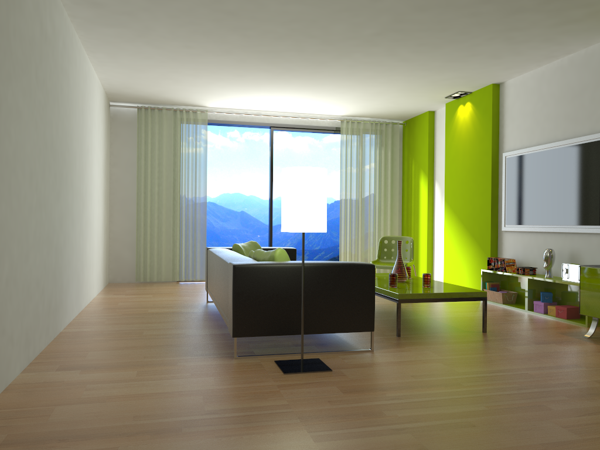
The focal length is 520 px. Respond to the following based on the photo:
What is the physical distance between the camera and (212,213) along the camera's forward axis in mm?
14089

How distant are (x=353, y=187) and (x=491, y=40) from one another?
3.85 m

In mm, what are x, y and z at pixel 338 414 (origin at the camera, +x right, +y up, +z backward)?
(184, -895, -2452)

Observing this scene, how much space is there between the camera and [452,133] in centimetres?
721

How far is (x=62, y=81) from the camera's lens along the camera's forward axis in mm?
4183

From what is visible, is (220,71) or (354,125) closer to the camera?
(220,71)

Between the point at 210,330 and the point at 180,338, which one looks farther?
the point at 210,330

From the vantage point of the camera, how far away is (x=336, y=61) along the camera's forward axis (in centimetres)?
556

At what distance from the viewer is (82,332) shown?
421 cm

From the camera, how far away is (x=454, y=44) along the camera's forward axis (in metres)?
4.99

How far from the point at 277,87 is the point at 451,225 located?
3.03 meters

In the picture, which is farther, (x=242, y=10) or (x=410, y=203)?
(x=410, y=203)

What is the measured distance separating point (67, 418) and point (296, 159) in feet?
41.0

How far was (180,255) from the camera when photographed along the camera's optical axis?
7767 mm

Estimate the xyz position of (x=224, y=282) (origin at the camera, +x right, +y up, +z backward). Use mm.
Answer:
(-582, -443, -3988)

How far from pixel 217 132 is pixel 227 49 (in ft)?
29.8

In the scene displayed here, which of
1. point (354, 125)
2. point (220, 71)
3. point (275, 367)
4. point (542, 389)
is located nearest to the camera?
point (542, 389)

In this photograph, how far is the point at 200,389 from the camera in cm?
279

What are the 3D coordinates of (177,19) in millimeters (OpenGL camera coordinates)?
(-1046, 1758, -4447)

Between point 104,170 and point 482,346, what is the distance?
208 inches

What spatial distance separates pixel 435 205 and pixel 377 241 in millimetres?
1147

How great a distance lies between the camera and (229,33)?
4.75m

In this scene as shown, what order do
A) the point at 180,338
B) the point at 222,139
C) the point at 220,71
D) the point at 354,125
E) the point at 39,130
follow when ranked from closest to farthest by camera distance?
the point at 39,130
the point at 180,338
the point at 220,71
the point at 354,125
the point at 222,139
